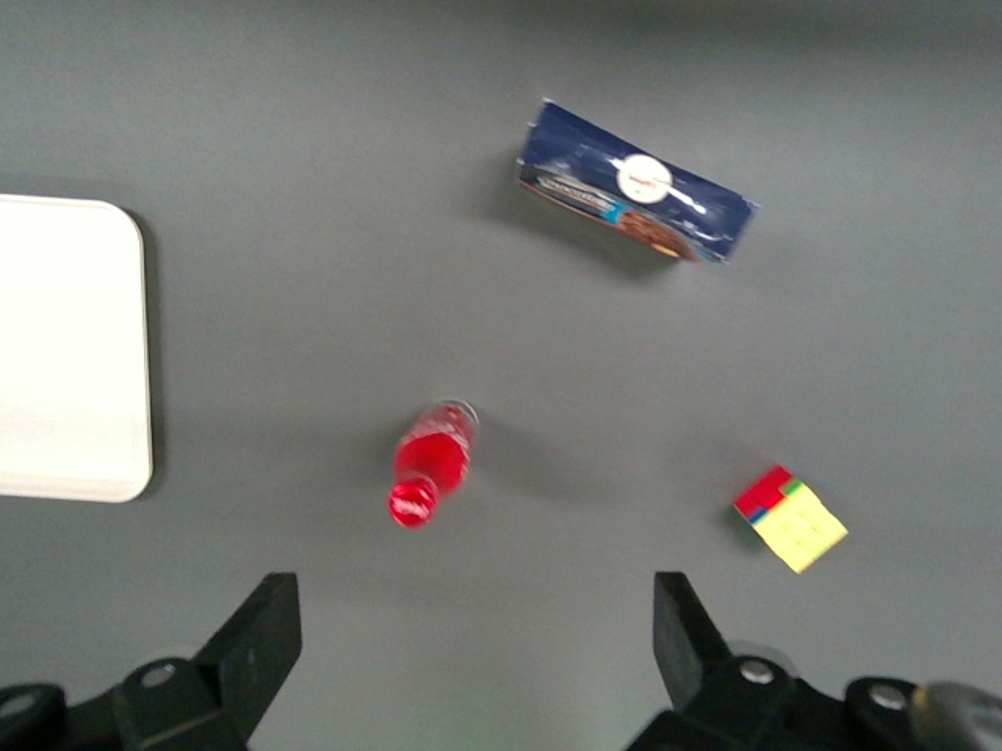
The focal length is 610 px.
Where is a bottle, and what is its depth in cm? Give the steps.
Location: (436, 446)
Edge pixels: (396, 455), (467, 472)
Size in the image = √((467 - 396)² + (472 - 455)²) = 73 px
Actual size ≈ 5.5 cm
Distance = focal length · actual size / size in the image = 610 · 5.5 / 73 = 46.0 cm
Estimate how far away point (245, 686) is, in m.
0.111
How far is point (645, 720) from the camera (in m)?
0.601
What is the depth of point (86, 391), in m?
0.540
